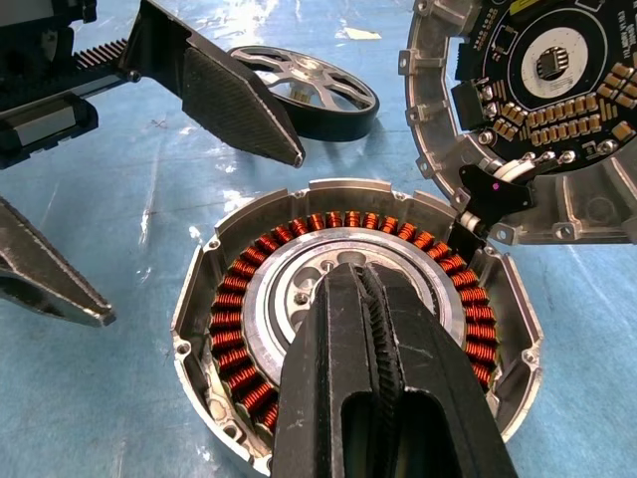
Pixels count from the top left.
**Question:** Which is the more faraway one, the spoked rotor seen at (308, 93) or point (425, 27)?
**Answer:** the spoked rotor seen at (308, 93)

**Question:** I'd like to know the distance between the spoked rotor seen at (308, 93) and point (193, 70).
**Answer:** 8.0 cm

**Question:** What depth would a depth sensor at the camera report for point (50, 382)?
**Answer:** 11.2 cm

